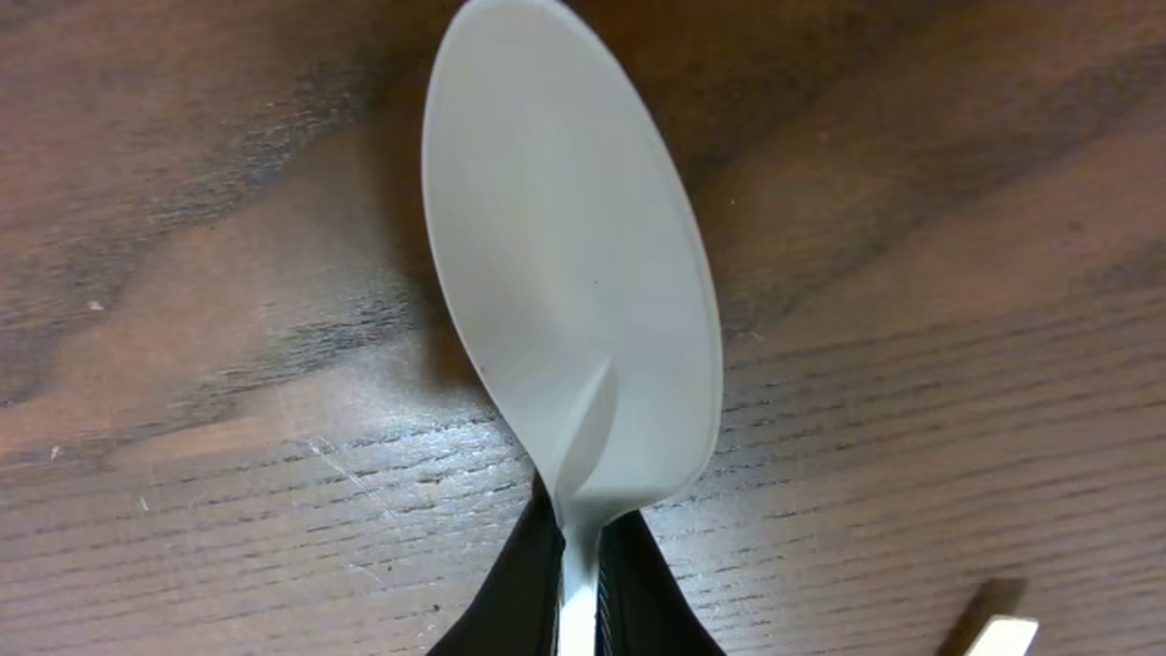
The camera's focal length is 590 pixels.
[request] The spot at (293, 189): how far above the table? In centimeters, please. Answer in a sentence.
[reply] The spot at (293, 189) is 0.0 cm above the table.
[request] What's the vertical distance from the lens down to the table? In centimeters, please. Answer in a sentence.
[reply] The lens's height over the table is 6.9 cm.
